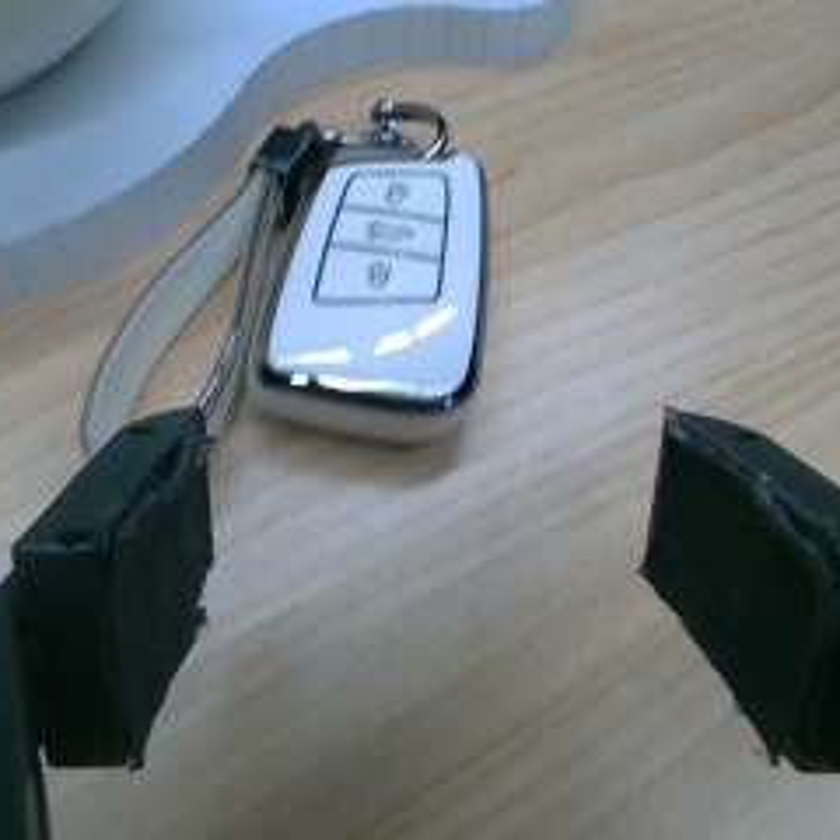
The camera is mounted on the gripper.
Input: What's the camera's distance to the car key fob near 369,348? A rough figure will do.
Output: It's 5 inches away.
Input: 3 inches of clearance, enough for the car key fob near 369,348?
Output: Yes.
